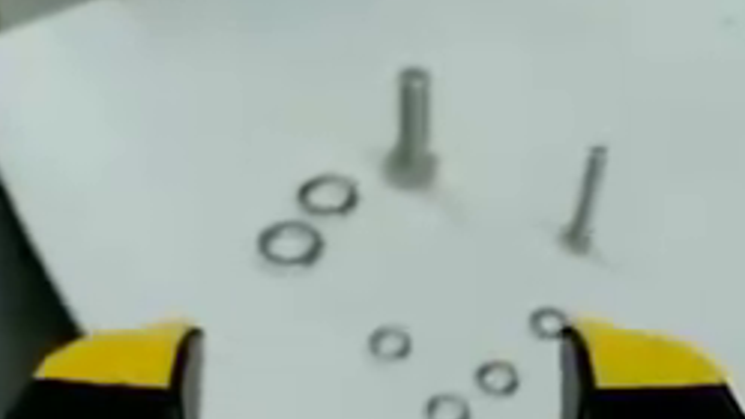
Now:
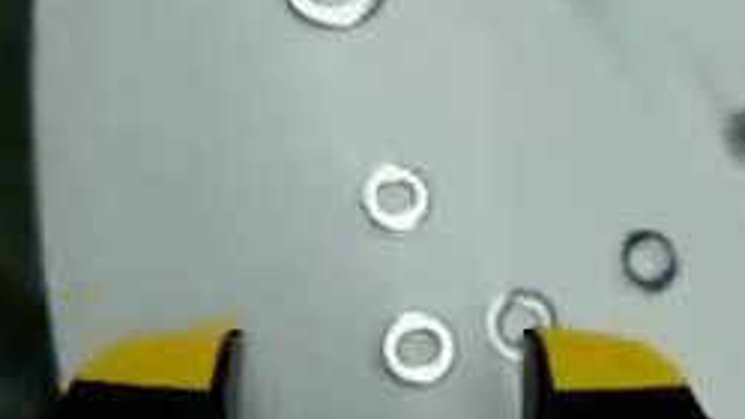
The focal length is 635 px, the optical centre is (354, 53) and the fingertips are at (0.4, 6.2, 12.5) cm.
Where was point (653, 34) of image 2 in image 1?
[495, 208]
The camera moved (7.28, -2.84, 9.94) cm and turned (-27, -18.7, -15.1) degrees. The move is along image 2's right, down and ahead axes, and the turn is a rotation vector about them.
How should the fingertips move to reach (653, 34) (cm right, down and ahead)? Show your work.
Match in image 1: (495, 208)
Lens distortion: too large to triangulate
Depth: about 20.2 cm
Right of the camera: about 10.3 cm
Down from the camera: about -0.6 cm
Offset = (right, down, depth) - fingertips = (10.3, -0.6, 20.2) - (0.4, 6.2, 12.5) = (9.9, -6.8, 7.7) cm
Between the fingers? no
